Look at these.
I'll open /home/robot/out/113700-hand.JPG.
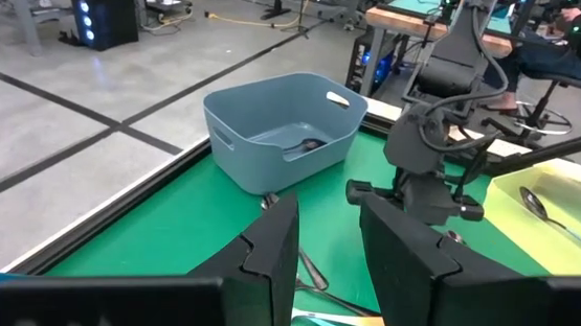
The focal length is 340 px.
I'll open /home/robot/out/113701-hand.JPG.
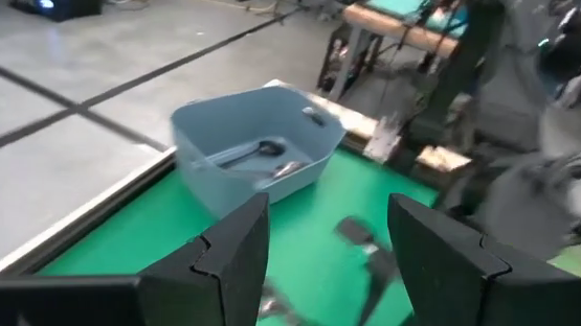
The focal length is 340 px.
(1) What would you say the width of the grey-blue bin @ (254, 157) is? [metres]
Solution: 0.286 m
